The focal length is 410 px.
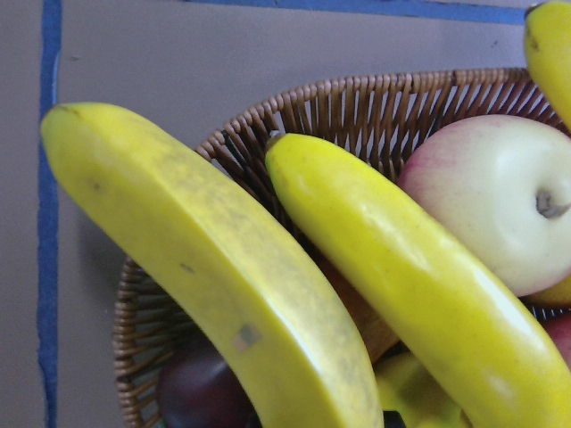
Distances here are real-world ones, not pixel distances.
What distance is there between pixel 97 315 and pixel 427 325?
161 mm

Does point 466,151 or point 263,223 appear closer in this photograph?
point 263,223

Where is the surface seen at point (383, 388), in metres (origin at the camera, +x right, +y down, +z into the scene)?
(0.041, 0.074, 0.174)

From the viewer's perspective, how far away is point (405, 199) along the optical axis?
155mm

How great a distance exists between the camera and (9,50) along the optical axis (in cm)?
20.4

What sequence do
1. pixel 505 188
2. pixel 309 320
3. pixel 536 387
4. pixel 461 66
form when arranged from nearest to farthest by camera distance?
1. pixel 309 320
2. pixel 536 387
3. pixel 505 188
4. pixel 461 66

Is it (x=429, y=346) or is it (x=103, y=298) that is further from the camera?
(x=103, y=298)

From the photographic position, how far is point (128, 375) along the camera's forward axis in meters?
0.172

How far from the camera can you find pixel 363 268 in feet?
0.490

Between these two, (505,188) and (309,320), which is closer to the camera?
(309,320)

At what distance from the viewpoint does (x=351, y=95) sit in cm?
18.4

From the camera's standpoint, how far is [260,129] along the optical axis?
0.595 feet

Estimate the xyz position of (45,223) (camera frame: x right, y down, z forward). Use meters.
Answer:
(-0.121, 0.005, 0.207)

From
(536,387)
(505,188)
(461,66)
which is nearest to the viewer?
(536,387)

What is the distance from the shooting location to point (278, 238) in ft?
0.407

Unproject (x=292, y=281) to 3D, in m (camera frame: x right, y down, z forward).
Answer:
(0.002, 0.019, 0.116)

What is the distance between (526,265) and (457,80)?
8.7 centimetres

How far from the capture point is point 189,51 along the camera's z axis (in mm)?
216

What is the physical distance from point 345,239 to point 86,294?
140 mm

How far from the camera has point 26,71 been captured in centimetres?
20.6

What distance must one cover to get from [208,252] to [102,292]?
0.407 ft

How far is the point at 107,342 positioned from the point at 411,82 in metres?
0.195

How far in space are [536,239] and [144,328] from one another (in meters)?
0.165
